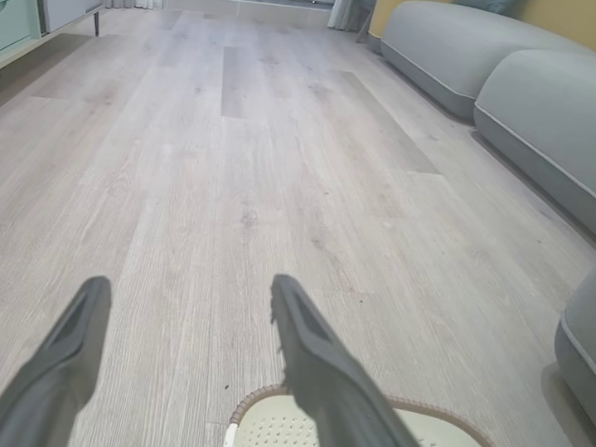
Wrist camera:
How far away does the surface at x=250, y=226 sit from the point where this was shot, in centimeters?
99.9 centimeters
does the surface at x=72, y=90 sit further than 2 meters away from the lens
no
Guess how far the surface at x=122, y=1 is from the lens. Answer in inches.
121.4 inches
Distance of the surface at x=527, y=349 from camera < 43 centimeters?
no
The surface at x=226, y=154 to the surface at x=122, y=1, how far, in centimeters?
265.5 centimeters
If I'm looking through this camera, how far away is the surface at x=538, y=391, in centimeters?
78.0 centimeters
